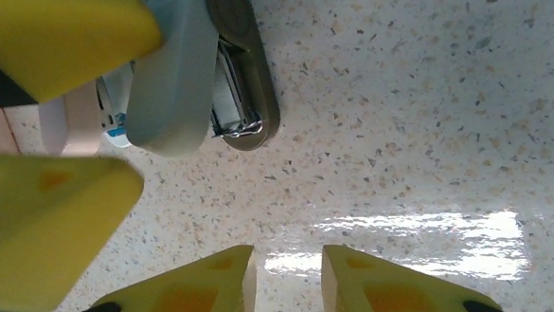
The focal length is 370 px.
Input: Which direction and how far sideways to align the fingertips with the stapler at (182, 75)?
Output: 31 mm left.
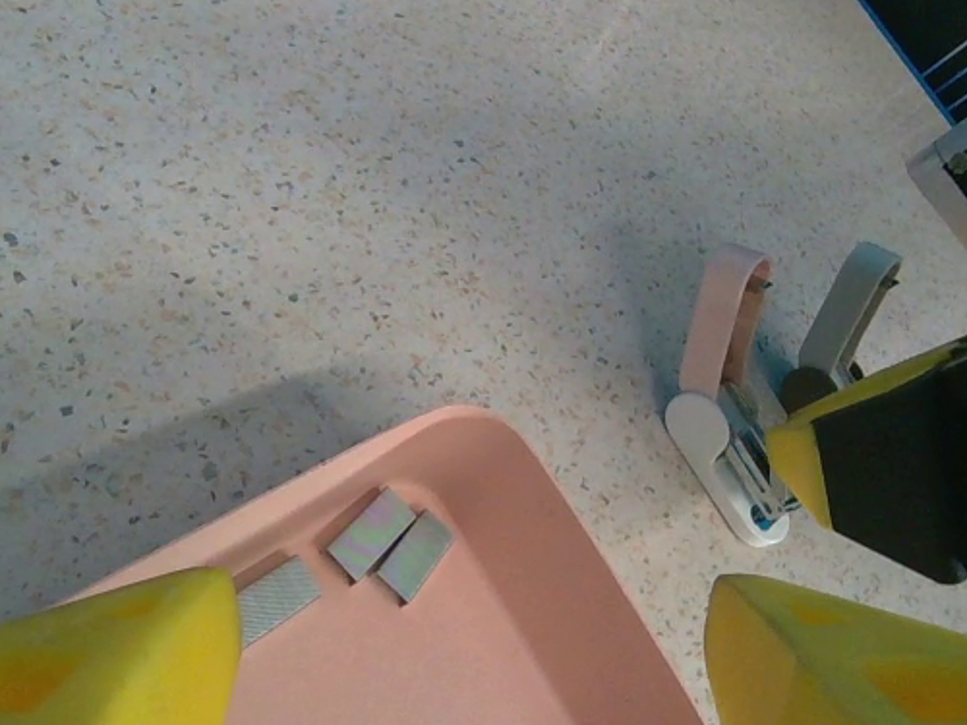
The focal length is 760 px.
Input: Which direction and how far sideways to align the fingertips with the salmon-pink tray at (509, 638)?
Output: 12 mm right.
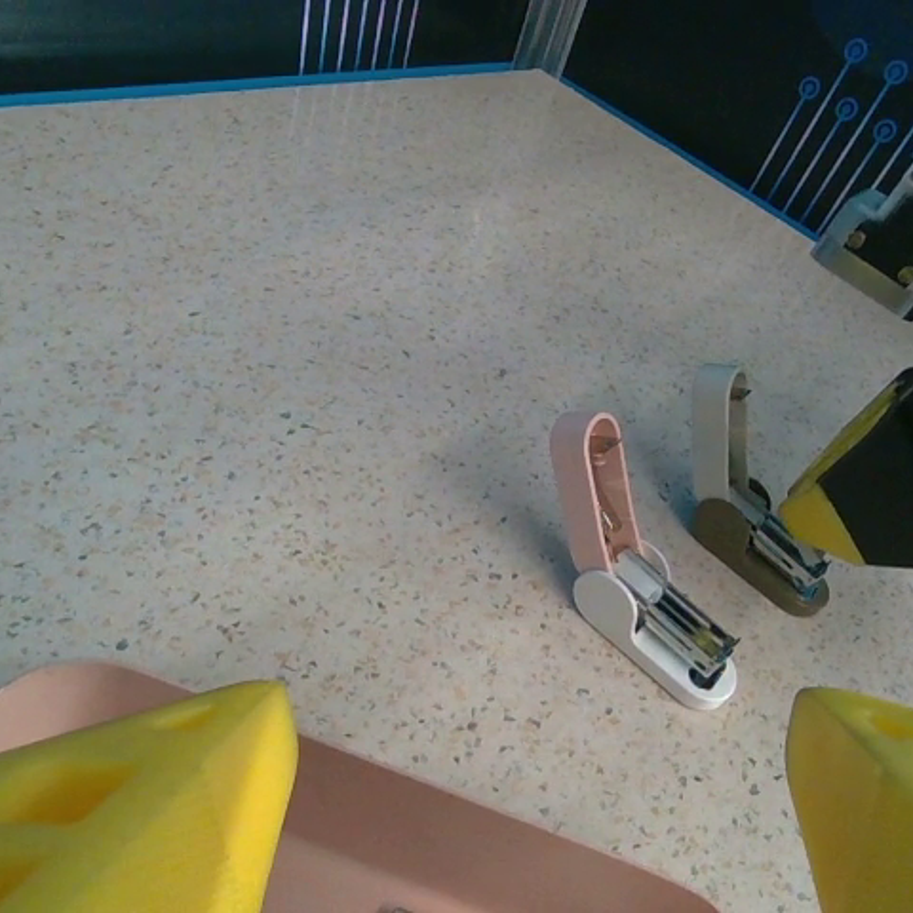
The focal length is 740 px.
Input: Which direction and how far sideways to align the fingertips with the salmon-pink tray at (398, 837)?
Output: 36 mm left.
